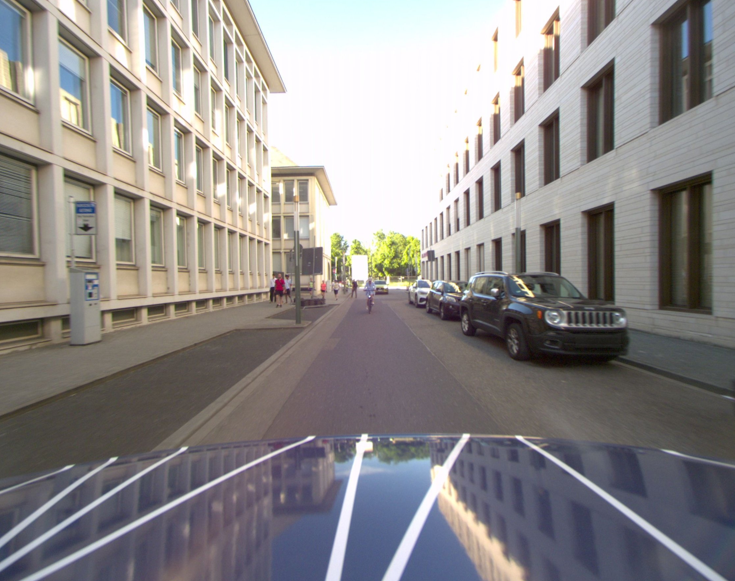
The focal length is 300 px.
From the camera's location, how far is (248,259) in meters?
16.7

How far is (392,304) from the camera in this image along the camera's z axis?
20.0m

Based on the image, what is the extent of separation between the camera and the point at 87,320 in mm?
6458

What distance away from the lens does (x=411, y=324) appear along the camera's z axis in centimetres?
1111

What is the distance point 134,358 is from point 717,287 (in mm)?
11885

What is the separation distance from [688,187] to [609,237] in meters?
2.45

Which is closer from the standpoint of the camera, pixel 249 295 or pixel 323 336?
pixel 323 336

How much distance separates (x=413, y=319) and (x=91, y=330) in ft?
32.8

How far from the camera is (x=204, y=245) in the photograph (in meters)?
12.7

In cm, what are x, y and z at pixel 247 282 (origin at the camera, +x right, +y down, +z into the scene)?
(-669, -45, 1671)

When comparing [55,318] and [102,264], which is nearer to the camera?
[55,318]

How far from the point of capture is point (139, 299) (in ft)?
29.4

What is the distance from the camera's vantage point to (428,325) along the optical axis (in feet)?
35.2

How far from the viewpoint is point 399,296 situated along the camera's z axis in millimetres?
28508

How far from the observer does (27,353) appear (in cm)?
598

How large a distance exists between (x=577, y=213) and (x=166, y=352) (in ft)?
41.5

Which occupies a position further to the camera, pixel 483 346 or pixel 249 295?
pixel 249 295

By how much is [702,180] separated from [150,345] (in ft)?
42.6

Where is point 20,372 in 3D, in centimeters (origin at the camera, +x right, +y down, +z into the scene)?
(-591, 140, 511)

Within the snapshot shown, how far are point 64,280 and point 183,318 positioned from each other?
14.6 ft

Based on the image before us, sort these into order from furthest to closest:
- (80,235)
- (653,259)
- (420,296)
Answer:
1. (420,296)
2. (653,259)
3. (80,235)

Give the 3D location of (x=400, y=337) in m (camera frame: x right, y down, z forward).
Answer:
(0.94, 1.34, 8.68)

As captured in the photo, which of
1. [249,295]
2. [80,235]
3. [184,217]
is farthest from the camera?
[249,295]
